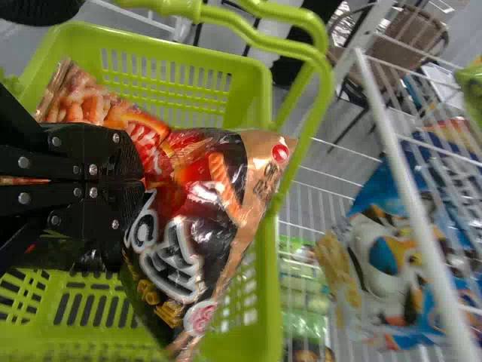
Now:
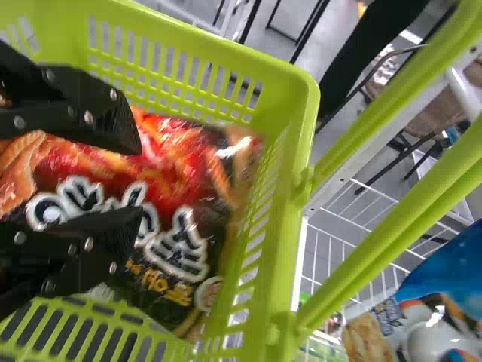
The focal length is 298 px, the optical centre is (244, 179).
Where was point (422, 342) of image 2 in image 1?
[362, 237]
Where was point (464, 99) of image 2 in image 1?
[361, 69]
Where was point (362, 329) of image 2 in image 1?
[326, 242]
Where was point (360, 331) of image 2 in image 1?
[325, 243]
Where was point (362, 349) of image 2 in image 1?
[327, 254]
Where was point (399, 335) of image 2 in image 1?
[348, 238]
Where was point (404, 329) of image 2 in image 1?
[351, 233]
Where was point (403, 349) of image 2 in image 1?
[351, 246]
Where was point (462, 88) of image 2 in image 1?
[361, 62]
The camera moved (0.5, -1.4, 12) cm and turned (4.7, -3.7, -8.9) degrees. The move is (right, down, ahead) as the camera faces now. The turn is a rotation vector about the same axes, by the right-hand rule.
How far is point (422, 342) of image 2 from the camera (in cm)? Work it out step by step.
Same point in image 1: (362, 237)
Lens distortion: small
Without the rotation = (362, 237) rotated by (-4.7, 3.7, 8.9) degrees = (375, 285)
Disparity in y = 285 - 342 = -57 px
Pixels from centre = 285 - 179 = 106 px
Depth = (focal length * move down - pixels from centre * move ahead) / disparity = (298 * (-1.4) - 106 * 12) / (-57) = (-417.2 - 1272) / (-57) = -1689.2 / (-57) = 29.6 cm
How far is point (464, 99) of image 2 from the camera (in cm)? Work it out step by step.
Same point in image 1: (361, 69)
Lens distortion: small
Without the rotation = (361, 69) rotated by (-4.7, 3.7, 8.9) degrees = (395, 114)
Disparity in x = 395 - 464 = -69 px
Pixels from centre = 395 - 244 = 151 px
Depth = (focal length * move right - pixels from centre * move ahead) / disparity = (298 * 0.5 - 151 * 12) / (-69) = (149 - 1812) / (-69) = -1663 / (-69) = 24.1 cm
